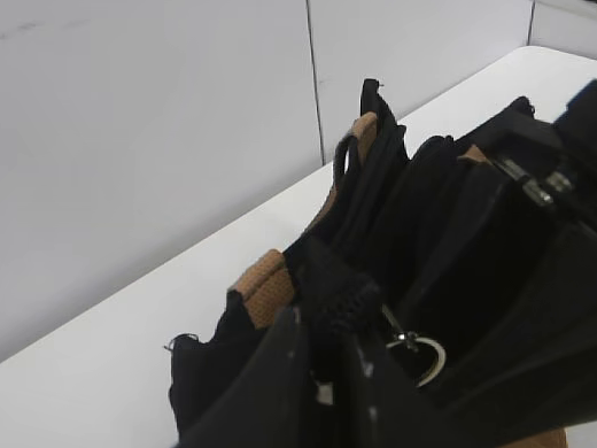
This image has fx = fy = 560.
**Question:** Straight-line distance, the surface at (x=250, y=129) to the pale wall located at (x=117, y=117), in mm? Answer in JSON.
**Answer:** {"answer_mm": 131}

